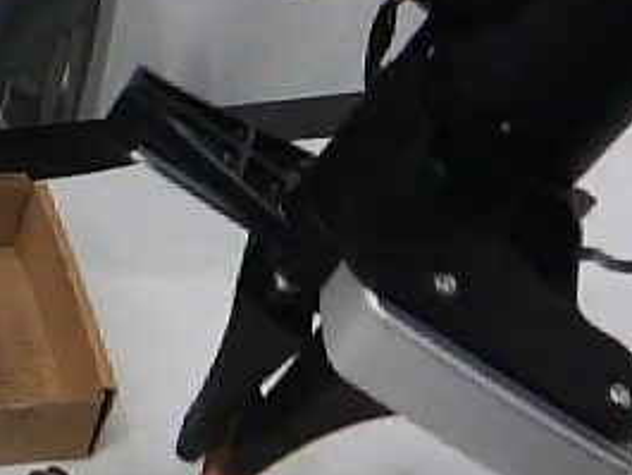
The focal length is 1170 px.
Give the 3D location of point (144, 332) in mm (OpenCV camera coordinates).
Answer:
(-86, 48, 583)

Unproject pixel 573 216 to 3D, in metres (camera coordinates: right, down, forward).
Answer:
(0.060, -0.005, 0.278)

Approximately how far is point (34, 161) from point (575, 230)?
0.47m

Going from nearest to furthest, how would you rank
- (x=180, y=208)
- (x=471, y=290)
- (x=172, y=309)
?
1. (x=471, y=290)
2. (x=172, y=309)
3. (x=180, y=208)

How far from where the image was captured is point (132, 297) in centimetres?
60.3

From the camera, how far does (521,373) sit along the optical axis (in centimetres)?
22.9

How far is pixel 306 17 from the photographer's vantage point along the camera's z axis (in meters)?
1.25

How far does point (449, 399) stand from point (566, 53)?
3.60 inches

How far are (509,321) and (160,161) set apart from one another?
106mm

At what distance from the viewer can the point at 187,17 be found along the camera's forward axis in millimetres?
1427

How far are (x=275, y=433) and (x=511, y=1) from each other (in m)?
0.13

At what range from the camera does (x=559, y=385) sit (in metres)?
0.23

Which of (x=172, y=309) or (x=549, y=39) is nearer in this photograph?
(x=549, y=39)

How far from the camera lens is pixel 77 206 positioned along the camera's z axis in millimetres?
653

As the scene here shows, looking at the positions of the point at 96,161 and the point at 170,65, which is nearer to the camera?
the point at 96,161

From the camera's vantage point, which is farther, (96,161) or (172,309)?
(96,161)

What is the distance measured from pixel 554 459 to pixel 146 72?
14.1 centimetres

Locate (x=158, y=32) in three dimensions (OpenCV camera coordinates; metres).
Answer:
(-0.199, -0.259, 1.485)

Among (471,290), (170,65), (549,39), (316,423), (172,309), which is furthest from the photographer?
(170,65)

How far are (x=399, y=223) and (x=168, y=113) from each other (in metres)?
0.09

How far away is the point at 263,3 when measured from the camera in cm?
130.7

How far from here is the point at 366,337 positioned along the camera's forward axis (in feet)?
0.73

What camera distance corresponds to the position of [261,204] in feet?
0.95
